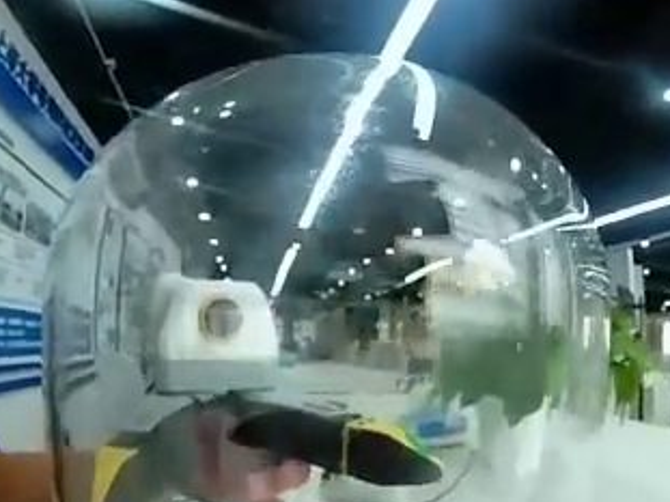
From where the picture was taken, the spot at pixel (46, 48) is about 2.10 m away.
Between the spot at pixel (203, 29) and the spot at pixel (31, 414), the one more in the foreground is the spot at pixel (31, 414).
By my estimate, the spot at pixel (391, 11) is 2.50 m from the camera.
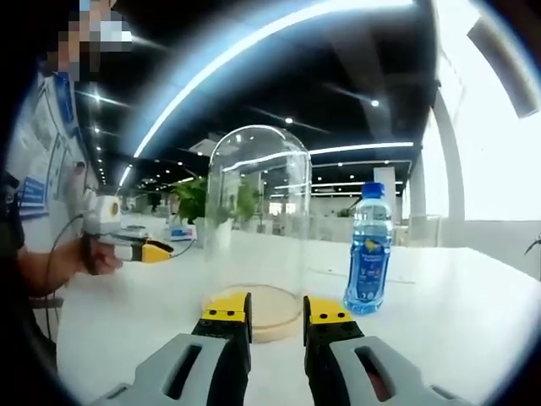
From where the picture was taken, the spot at pixel (176, 90) is about 2.14 m away.
Between the spot at pixel (204, 190) and the spot at pixel (242, 123), the one more in the foreground is the spot at pixel (204, 190).
By my estimate, the spot at pixel (145, 274) is 0.31 m from the camera.
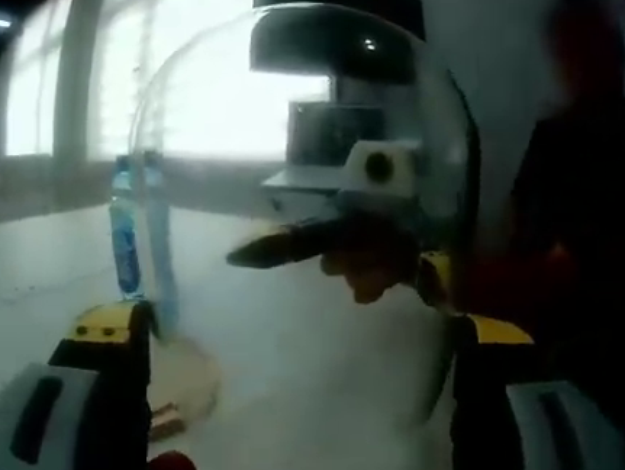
From where the picture was taken, the spot at pixel (96, 298) is about 0.39 m away.
Between the spot at pixel (486, 160) and the spot at pixel (73, 112), the one more in the foreground is the spot at pixel (486, 160).
By my estimate, the spot at pixel (84, 229) is 0.73 m from the camera.
